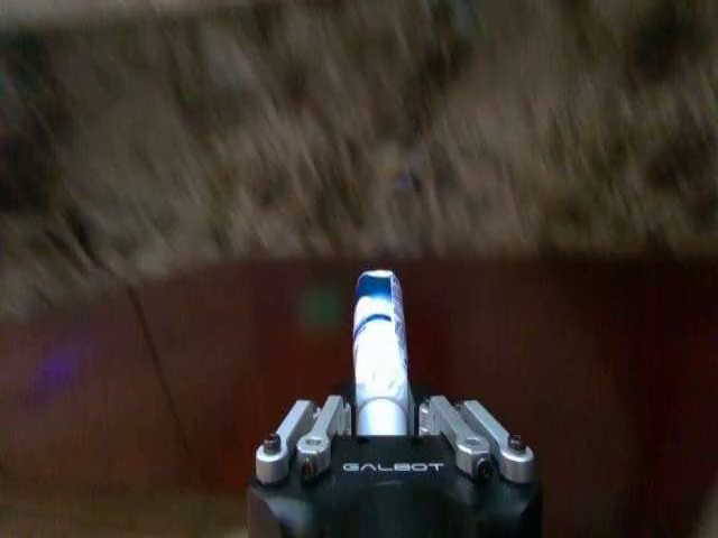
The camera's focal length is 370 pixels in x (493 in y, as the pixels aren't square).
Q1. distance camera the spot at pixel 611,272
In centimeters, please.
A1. roughly 33.8 centimeters

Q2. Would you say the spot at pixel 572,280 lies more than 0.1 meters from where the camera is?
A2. yes

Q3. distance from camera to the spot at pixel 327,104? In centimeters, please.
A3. roughly 29.6 centimeters

